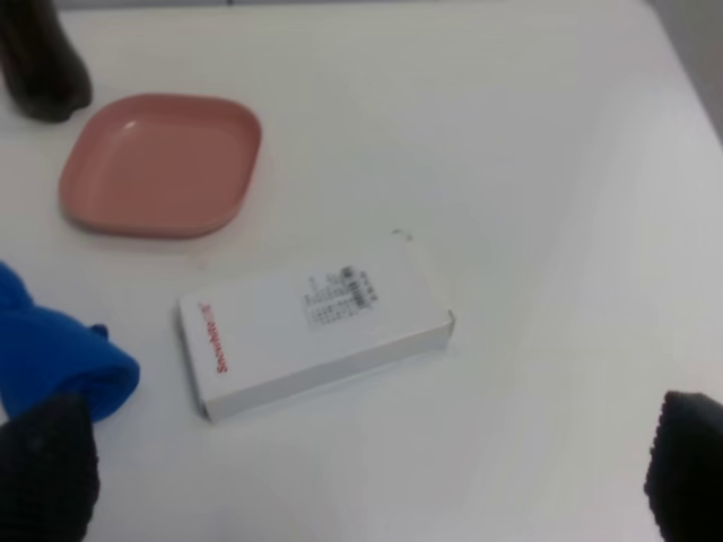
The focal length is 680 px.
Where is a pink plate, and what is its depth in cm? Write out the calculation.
Location: (159, 166)
Endpoints: (69, 157), (251, 173)
Size in pixels = sqrt((251 - 69)^2 + (173 - 157)^2) = 183 px
Real size ≈ 12.7 cm
Distance = focal length * real size / size in pixels = 680 * 12.7 / 183 = 47.2 cm
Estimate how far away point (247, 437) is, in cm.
38.3
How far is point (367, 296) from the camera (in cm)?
40.9
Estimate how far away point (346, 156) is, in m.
0.516
